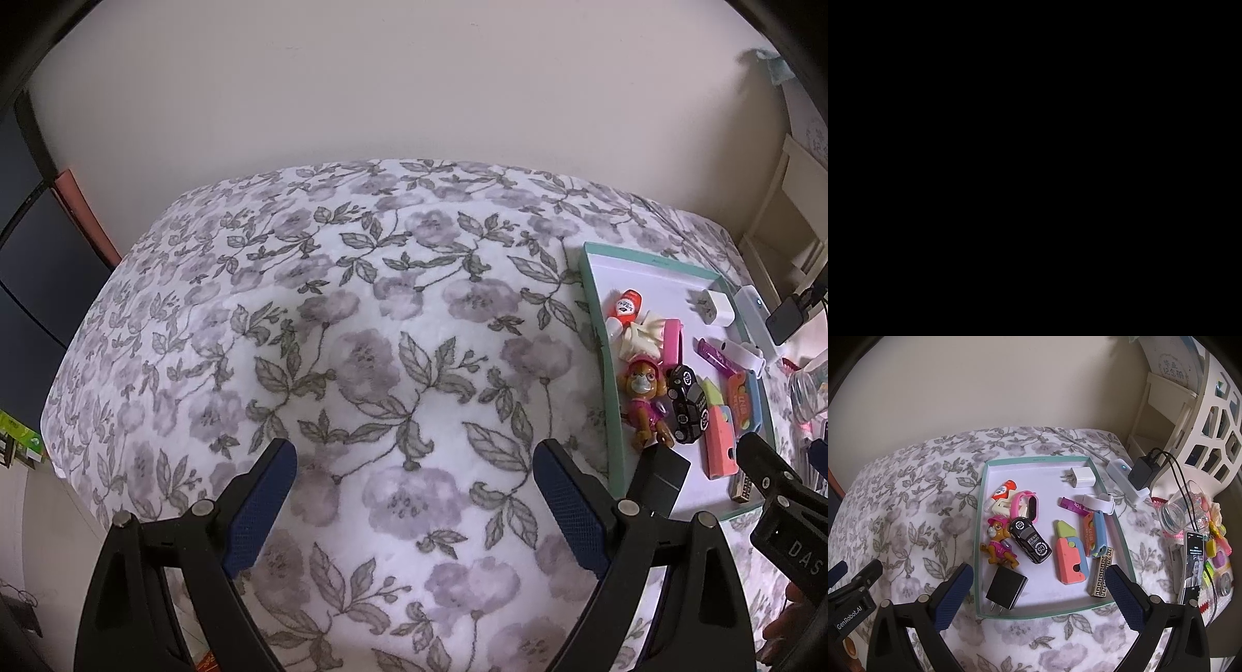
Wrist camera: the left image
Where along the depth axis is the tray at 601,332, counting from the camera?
9.9 in

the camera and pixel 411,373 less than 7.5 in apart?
No

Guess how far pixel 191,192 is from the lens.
23.2 in

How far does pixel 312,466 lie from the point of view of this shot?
9.5 in

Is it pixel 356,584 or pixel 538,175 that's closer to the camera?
Pixel 356,584

